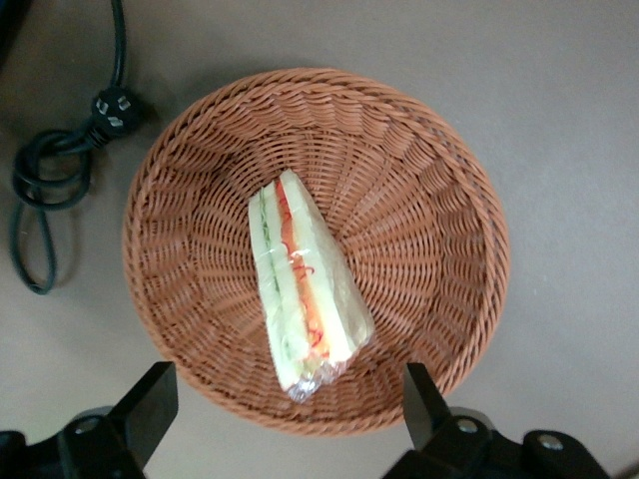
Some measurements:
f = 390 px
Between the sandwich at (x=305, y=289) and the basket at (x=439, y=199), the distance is 5.2 in.
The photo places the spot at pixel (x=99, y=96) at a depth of 11.5 in.
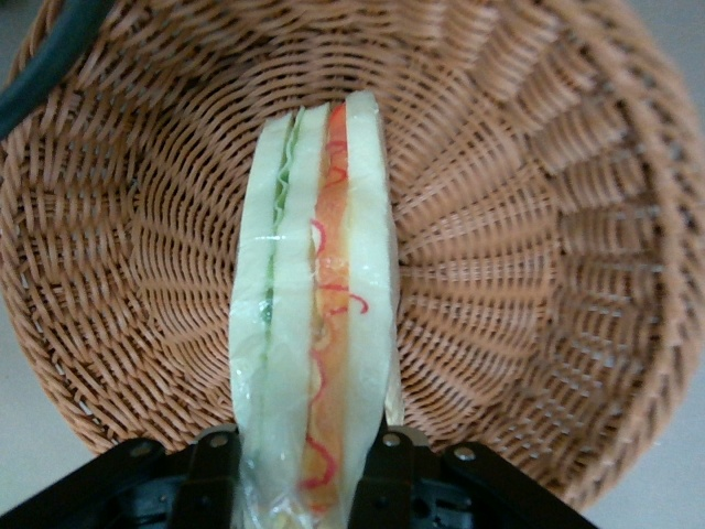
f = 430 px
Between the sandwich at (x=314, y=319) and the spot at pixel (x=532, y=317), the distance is 4.7 in.
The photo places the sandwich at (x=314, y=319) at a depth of 5.2 in.
